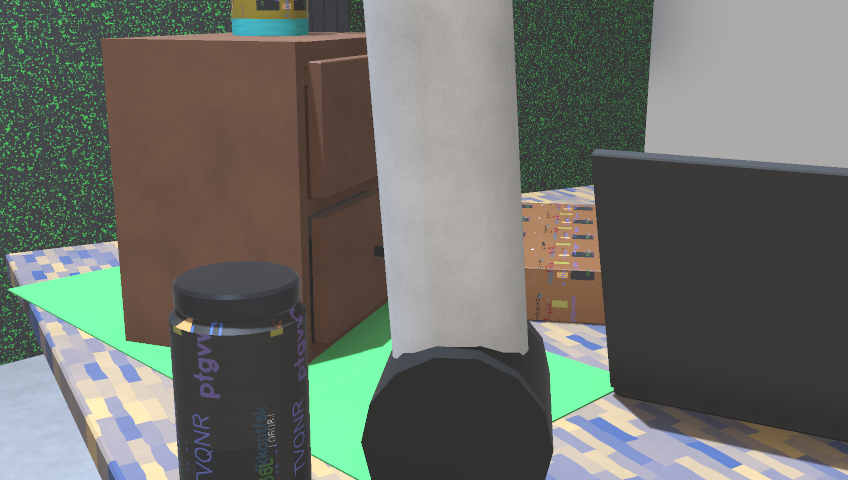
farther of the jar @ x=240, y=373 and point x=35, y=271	point x=35, y=271
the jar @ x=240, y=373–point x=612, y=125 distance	510 centimeters
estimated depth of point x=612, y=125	537 centimeters
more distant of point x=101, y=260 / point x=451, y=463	point x=101, y=260
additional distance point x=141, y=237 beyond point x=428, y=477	39 centimeters
